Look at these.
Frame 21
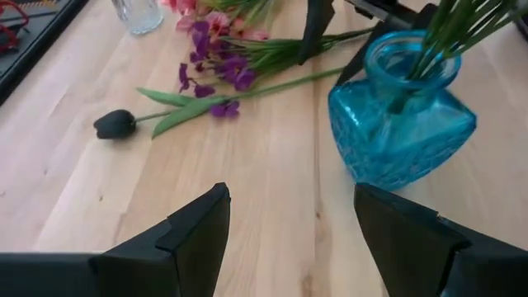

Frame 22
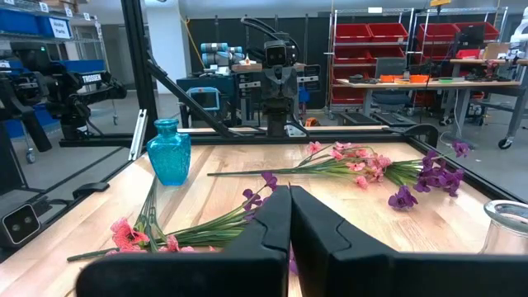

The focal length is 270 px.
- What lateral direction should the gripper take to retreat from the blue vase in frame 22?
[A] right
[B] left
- [A] right
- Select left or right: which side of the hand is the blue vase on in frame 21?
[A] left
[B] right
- [B] right
